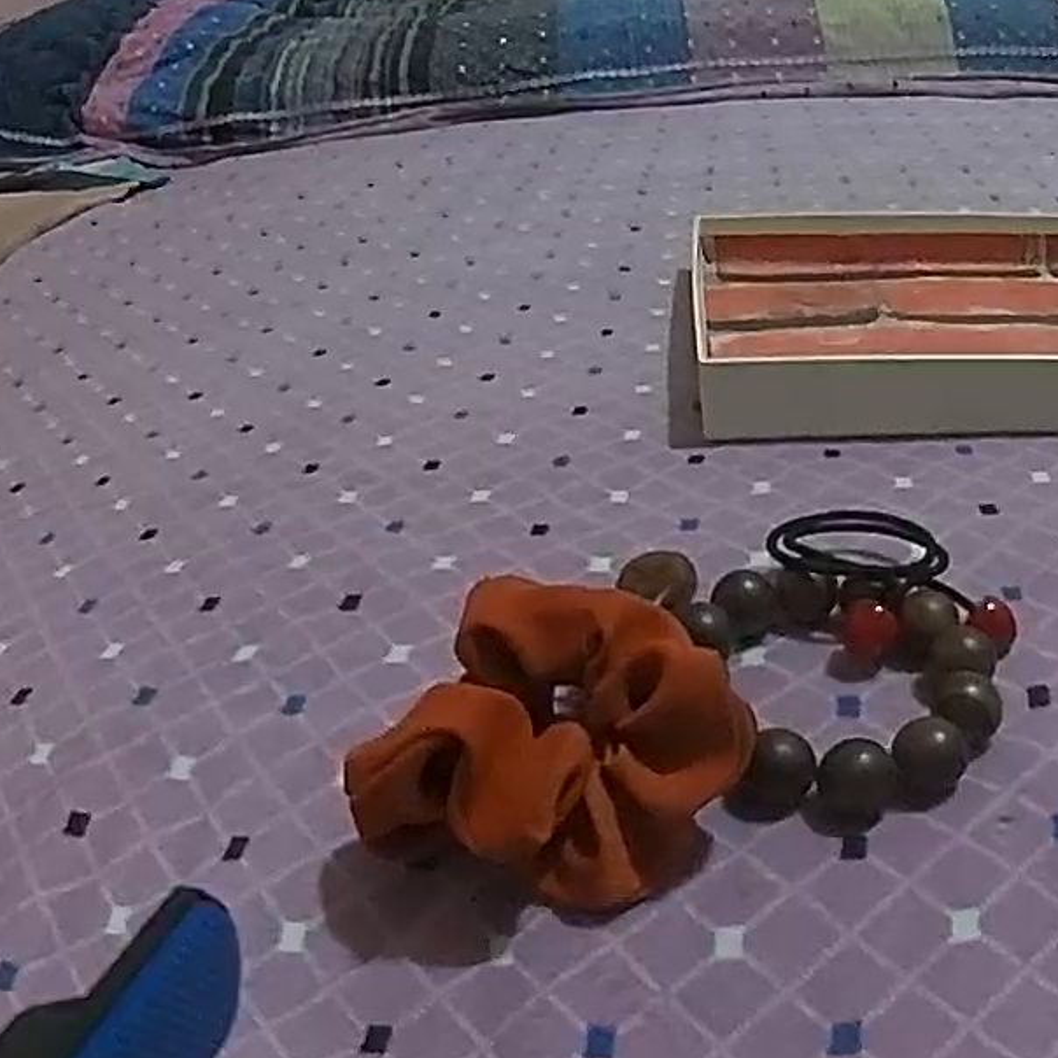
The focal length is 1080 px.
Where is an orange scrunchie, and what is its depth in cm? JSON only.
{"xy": [589, 801], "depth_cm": 23.5}
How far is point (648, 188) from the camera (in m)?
0.82
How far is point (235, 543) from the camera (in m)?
0.38
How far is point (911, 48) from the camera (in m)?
1.19
